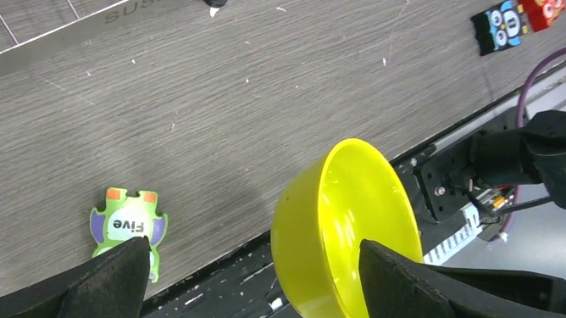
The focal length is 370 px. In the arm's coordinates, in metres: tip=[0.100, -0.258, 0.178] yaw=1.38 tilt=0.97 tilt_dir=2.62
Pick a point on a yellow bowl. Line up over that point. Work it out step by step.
Yellow bowl: at (342, 205)
Where the gripper would land: (169, 232)
Error right in the image ≈ 0.088 m
Error up in the image ≈ 0.020 m
Image right, in the arm's axes = (cos(yaw), sin(yaw)) = (cos(1.38), sin(1.38)) = (0.190, 0.982)
Image up, in the arm's axes = (-sin(yaw), cos(yaw)) = (-0.982, 0.190)
Move = error right × image right + error up × image up = 0.088 × (0.190, 0.982) + 0.020 × (-0.982, 0.190) = (-0.003, 0.090) m
New position = tip + move = (0.100, -0.258) + (-0.003, 0.090) = (0.097, -0.168) m
Length of the move = √((-0.003)² + 0.090²) = 0.090 m
Already lined up (within 0.02 m)? 0.090 ≥ 0.02, so no
